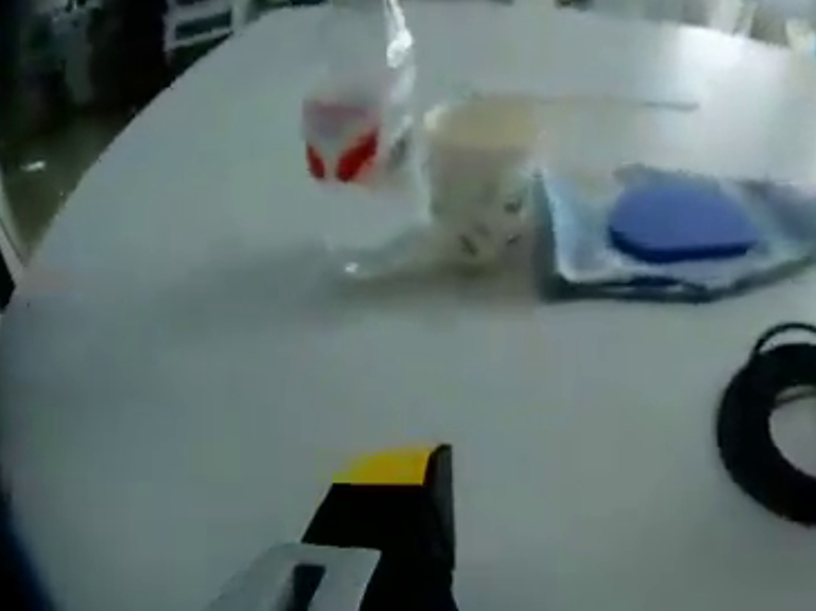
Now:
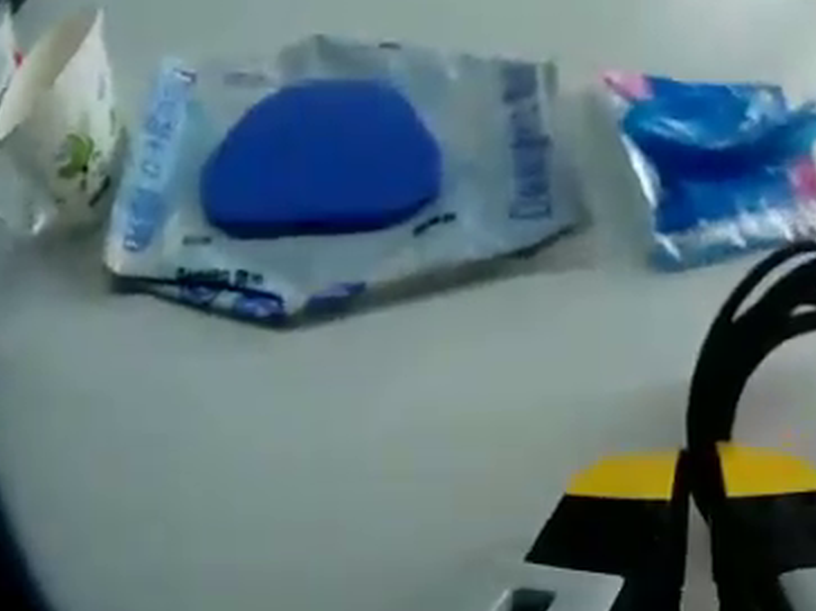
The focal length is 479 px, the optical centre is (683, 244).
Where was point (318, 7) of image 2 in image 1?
[586, 150]
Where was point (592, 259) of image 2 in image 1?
out of view
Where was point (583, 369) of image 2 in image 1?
out of view
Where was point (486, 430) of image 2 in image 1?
out of view
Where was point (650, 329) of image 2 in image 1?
out of view
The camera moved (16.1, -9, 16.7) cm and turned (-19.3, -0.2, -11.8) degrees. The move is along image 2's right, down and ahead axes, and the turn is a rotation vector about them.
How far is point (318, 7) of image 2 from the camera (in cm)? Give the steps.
Match in image 1: (586, 150)
Lens distortion: too large to triangulate
Estimated depth ~ 19.1 cm
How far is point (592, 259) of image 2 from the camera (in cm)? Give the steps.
Match in image 1: out of view, so can't triangulate
Estimated depth ~ 19.1 cm
